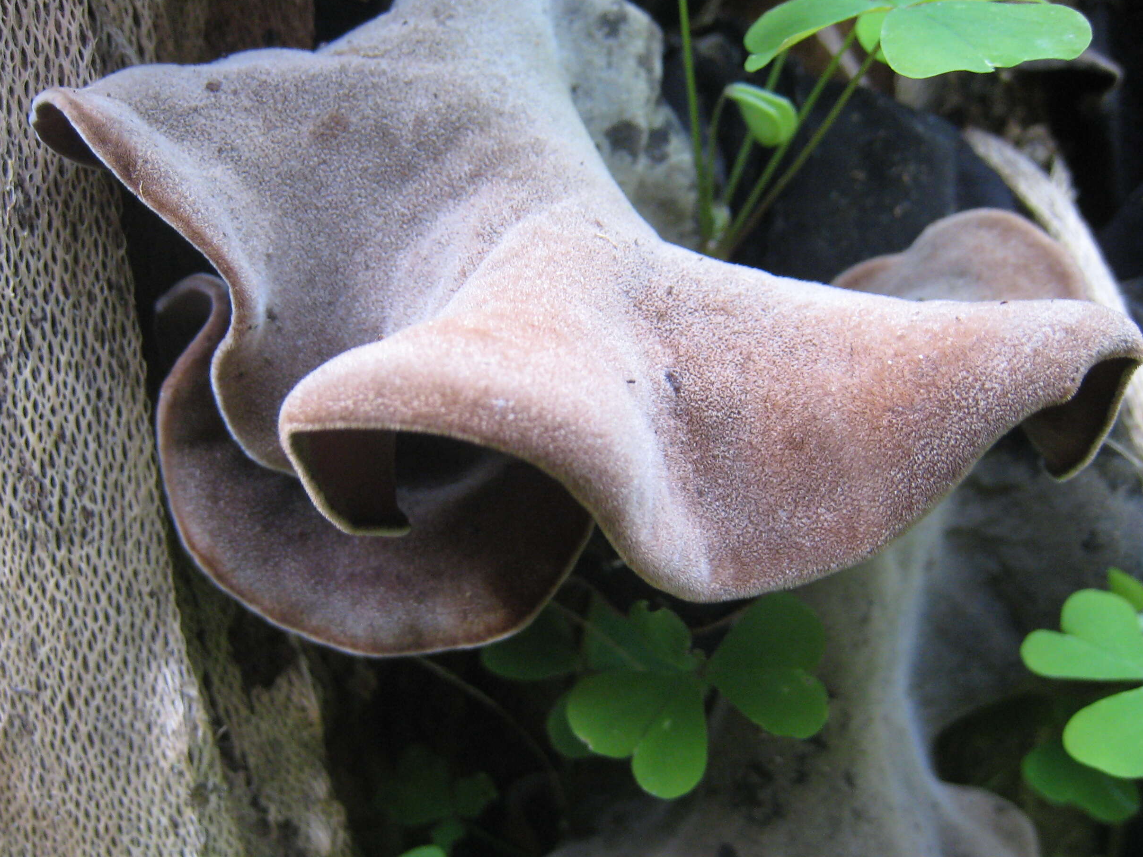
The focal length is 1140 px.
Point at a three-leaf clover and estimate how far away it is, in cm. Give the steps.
Location: (928, 25)
Endpoints: (751, 25), (1091, 31)
Apparent size = sqrt((1091 - 751)**2 + (31 - 25)**2) = 340 px
Physical size ~ 2.3 cm
Distance = focal length * physical size / apparent size = 1140 * 2.3 / 340 = 7.7 cm
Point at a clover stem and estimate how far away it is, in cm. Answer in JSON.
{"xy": [693, 107], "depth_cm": 9.2}
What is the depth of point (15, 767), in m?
0.073
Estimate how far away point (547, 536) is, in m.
0.072
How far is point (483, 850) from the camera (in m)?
0.109
